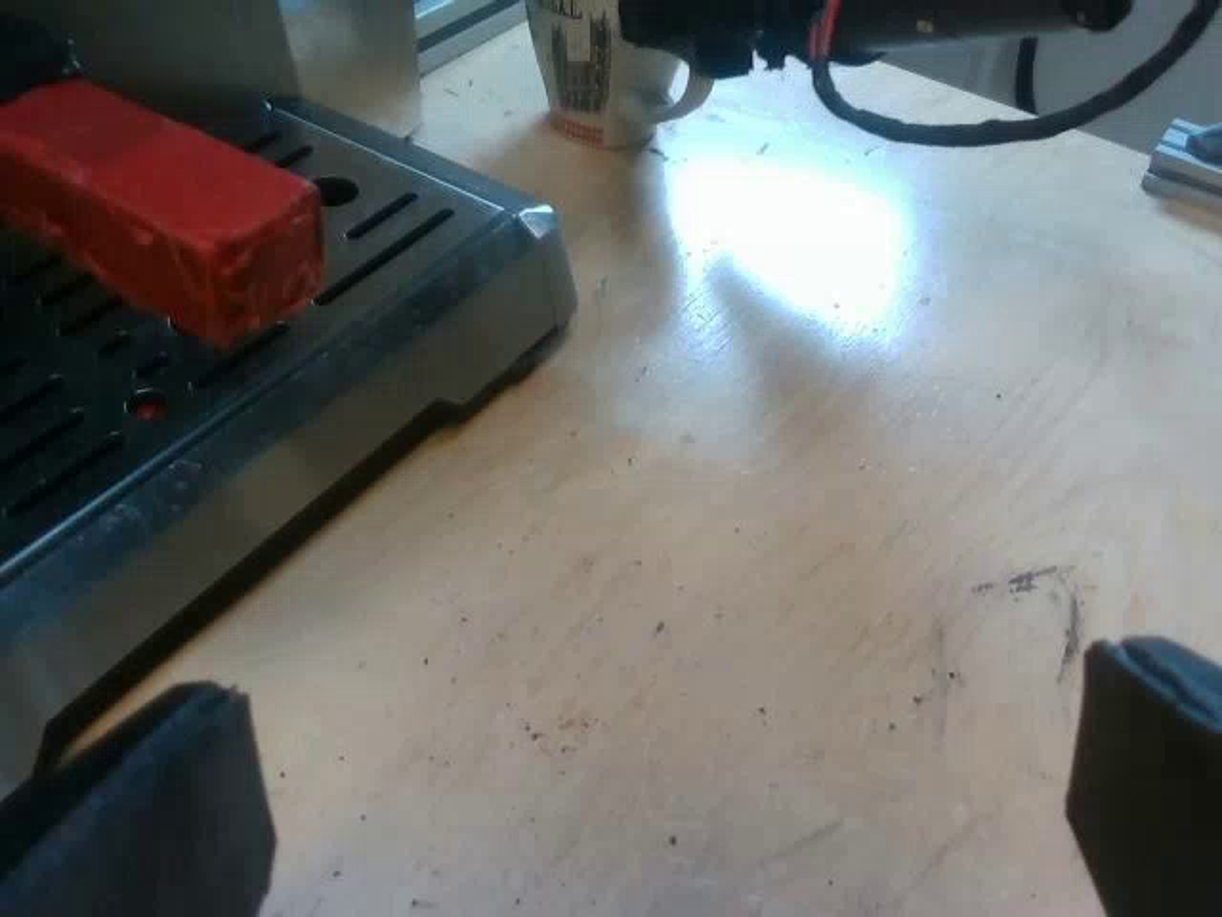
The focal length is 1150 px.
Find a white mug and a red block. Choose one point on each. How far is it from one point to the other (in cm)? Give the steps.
White mug: at (608, 85), depth ≈ 51.0 cm
Red block: at (193, 228), depth ≈ 14.6 cm
Gap in the image plane ≈ 15.1 cm
Depth gap = 51.0 - 14.6 = 36.4 cm
Distance = √(gap in the image plane² + depth gap²) = √(15.1² + 36.4²) = 39.4 cm
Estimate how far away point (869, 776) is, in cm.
31.7
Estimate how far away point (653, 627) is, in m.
0.346
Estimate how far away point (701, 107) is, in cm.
56.6
